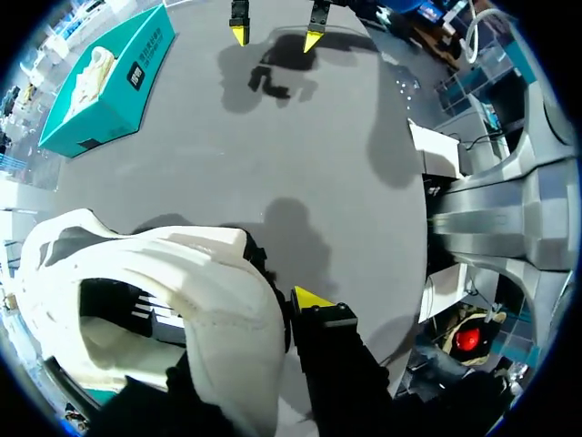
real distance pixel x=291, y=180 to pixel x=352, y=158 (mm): 124
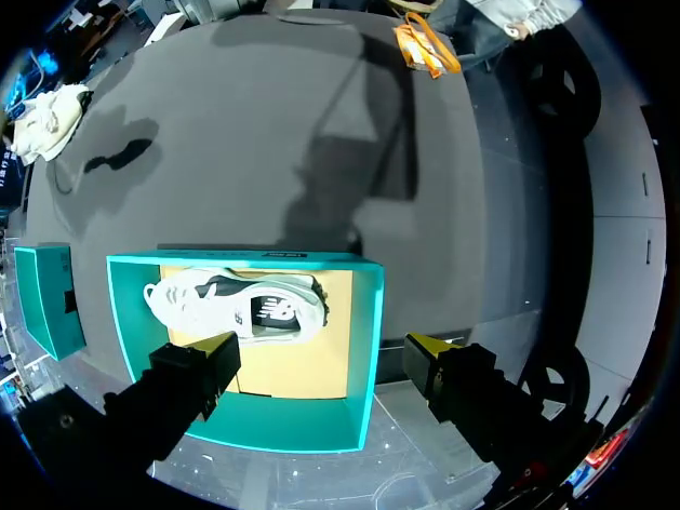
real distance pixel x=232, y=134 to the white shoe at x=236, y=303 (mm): 289
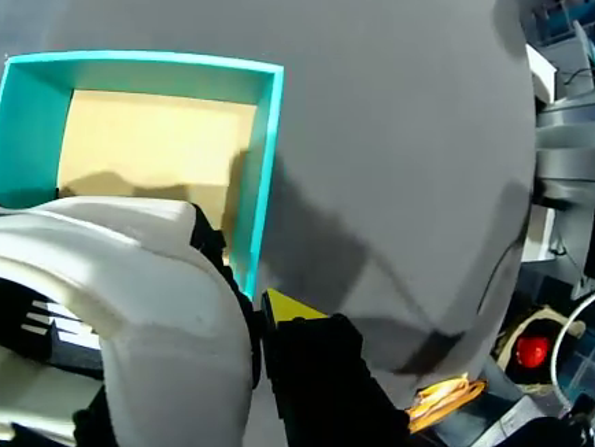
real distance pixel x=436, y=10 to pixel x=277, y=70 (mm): 414
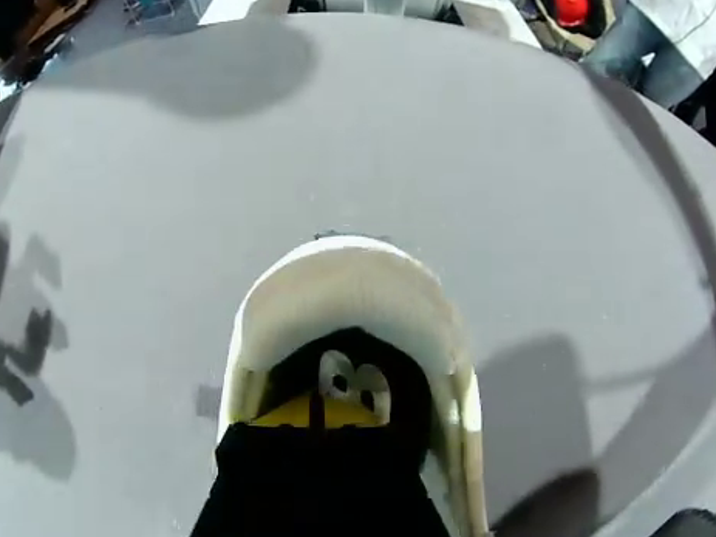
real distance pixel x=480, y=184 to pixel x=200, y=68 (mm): 239
